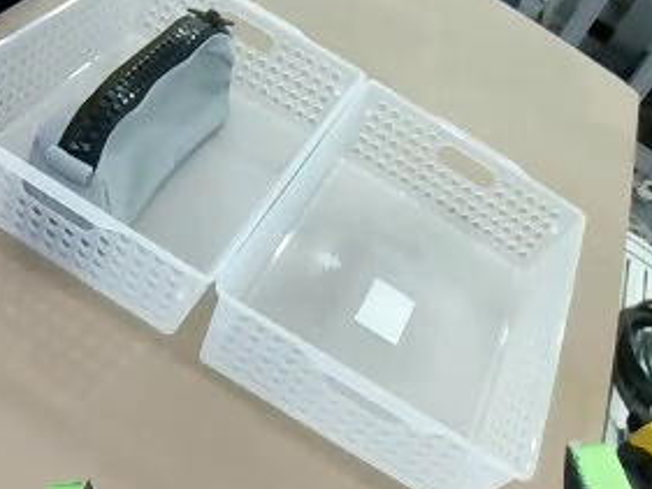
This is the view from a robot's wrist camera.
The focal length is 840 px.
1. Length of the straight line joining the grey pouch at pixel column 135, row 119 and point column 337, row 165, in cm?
22.2 centimeters
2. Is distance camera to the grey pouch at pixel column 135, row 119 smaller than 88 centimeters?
Yes
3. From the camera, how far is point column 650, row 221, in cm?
260.8 centimeters
